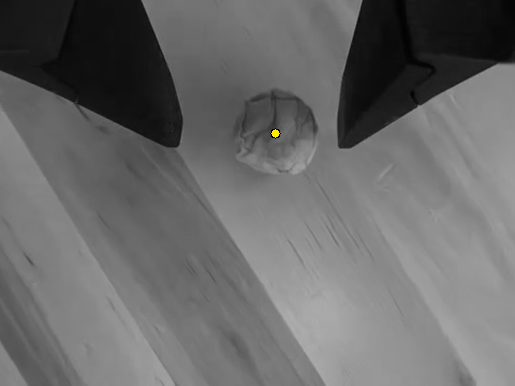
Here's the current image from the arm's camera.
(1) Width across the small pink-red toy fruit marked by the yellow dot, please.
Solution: 2.5 cm
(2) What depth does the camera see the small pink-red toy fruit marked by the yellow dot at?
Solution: 10.0 cm
